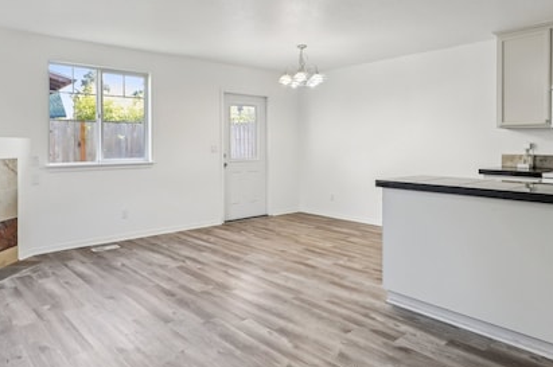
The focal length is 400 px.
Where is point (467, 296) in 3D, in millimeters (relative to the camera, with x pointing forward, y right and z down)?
(2746, 1294, 752)

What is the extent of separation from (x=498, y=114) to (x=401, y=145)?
1.59 metres

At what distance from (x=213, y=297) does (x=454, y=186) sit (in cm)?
212

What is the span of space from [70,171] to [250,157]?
2.91m

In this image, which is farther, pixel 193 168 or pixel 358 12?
pixel 193 168

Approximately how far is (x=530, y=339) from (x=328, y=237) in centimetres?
315

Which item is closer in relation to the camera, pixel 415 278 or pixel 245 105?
pixel 415 278

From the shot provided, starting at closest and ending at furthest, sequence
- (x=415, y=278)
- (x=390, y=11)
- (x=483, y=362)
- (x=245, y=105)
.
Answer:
(x=483, y=362), (x=415, y=278), (x=390, y=11), (x=245, y=105)

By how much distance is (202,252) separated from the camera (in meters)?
4.89

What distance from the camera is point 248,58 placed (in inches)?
233

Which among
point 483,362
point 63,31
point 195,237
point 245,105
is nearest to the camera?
point 483,362

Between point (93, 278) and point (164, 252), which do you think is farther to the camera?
point (164, 252)

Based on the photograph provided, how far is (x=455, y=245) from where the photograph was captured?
9.05 ft

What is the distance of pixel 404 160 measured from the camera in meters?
5.90

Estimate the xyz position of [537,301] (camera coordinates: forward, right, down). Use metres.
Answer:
(2.43, 1.57, 0.70)

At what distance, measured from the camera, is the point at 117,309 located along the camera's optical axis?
129 inches

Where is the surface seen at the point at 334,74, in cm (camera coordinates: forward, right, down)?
(681, 102, -192)

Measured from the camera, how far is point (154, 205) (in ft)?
19.0

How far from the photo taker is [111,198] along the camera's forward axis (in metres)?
5.37

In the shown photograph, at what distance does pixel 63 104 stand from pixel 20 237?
5.37 feet

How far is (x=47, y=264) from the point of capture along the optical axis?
14.7 feet

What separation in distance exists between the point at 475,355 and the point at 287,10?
3188mm

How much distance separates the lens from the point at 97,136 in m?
5.23
